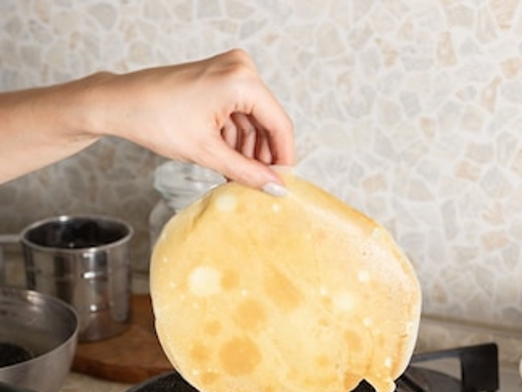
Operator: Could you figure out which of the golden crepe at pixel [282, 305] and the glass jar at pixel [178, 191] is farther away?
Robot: the glass jar
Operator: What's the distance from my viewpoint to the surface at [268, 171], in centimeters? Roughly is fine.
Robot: 112cm
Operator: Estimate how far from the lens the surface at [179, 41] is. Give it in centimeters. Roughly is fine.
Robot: 154cm
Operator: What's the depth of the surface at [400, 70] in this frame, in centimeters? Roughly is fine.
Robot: 146cm
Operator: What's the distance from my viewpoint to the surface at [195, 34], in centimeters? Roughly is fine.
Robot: 153cm
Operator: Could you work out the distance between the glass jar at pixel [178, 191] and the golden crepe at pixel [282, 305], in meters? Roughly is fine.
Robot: 0.37m
